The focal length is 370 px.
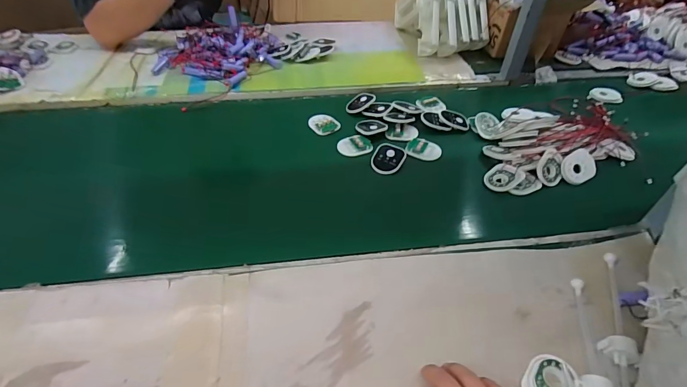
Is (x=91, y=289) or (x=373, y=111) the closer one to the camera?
(x=91, y=289)

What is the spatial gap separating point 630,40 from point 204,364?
111.7 centimetres

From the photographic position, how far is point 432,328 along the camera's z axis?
1.314 ft

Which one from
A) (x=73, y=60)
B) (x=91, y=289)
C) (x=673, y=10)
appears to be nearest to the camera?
(x=91, y=289)

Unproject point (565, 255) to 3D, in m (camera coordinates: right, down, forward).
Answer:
(0.282, 0.079, 0.466)

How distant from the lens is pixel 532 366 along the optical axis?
366 millimetres

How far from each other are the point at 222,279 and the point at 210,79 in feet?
1.54

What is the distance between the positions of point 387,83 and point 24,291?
0.67 metres

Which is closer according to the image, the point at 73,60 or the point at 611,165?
the point at 611,165

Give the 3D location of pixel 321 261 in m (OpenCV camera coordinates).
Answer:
(-0.027, 0.084, 0.457)

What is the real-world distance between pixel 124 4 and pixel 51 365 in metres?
0.80

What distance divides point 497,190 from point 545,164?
9.0 centimetres

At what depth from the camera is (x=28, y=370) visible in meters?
0.36

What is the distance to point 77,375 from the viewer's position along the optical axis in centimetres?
36.4

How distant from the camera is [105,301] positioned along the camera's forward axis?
40.9 cm

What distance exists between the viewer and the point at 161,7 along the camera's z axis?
87.1 centimetres

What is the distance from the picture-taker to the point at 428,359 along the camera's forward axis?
375 millimetres

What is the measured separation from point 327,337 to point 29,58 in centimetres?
88.6

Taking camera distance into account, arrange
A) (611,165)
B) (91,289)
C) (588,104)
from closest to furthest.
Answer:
(91,289) → (611,165) → (588,104)

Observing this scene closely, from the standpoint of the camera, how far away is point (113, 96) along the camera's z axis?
71.2 cm

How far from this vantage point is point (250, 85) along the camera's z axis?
74.3 centimetres

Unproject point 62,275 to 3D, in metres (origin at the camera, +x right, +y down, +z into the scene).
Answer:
(-1.099, 0.319, 1.435)

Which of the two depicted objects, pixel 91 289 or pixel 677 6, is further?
pixel 677 6
